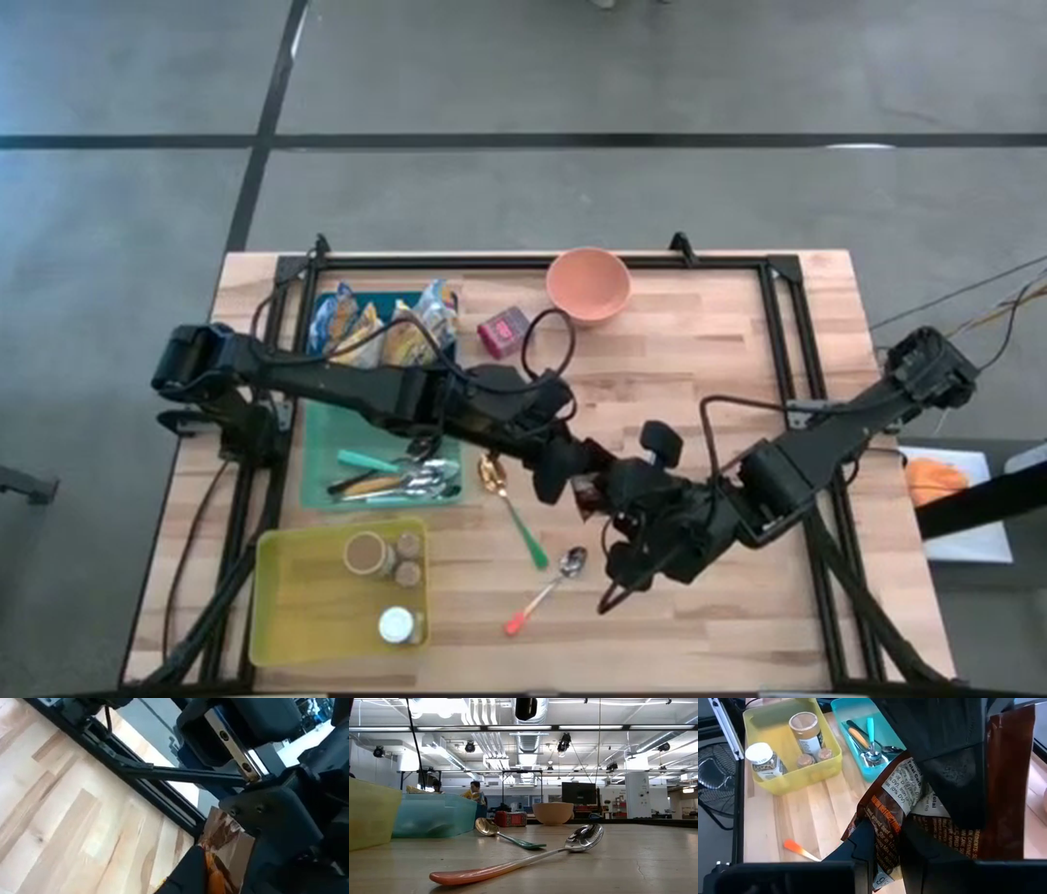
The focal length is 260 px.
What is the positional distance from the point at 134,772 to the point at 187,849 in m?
0.205

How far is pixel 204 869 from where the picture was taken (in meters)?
0.081

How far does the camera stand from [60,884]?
0.333 meters

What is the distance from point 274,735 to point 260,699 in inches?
0.63

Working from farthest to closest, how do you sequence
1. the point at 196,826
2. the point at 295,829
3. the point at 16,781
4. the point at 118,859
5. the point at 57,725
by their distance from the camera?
the point at 196,826 → the point at 57,725 → the point at 118,859 → the point at 16,781 → the point at 295,829

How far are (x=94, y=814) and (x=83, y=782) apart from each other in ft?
0.195

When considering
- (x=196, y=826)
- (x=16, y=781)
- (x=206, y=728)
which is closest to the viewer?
(x=206, y=728)

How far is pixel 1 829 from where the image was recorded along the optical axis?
317 mm

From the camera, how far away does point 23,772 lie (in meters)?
0.377

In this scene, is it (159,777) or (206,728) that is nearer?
(206,728)

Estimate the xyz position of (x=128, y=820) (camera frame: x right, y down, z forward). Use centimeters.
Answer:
(-8.5, 4.6, 48.2)

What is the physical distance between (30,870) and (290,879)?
0.992 ft

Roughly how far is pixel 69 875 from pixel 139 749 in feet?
1.141

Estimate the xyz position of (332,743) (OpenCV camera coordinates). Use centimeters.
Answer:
(9.4, -3.1, 15.3)

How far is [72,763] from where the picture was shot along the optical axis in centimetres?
45.4

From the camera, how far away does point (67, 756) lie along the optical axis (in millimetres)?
452

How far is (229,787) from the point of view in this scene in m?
0.524

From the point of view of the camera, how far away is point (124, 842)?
448 millimetres

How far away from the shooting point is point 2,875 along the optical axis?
292 mm

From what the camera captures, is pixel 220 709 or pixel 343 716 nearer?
pixel 220 709

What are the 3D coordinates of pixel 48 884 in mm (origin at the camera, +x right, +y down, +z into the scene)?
(-158, 111, 323)

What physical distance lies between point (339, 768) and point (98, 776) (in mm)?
418

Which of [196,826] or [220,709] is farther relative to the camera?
[196,826]
